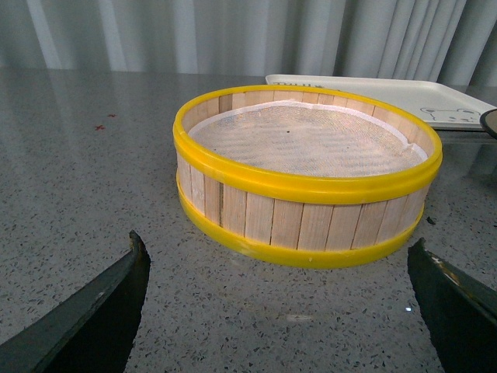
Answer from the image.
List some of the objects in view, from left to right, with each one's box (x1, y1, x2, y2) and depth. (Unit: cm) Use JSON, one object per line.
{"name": "round wooden yellow-rimmed container", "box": [173, 85, 442, 268], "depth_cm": 18.8}
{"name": "white plastic tray", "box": [266, 75, 495, 131], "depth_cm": 57.0}
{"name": "black round object", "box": [480, 109, 497, 139], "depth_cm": 34.6}

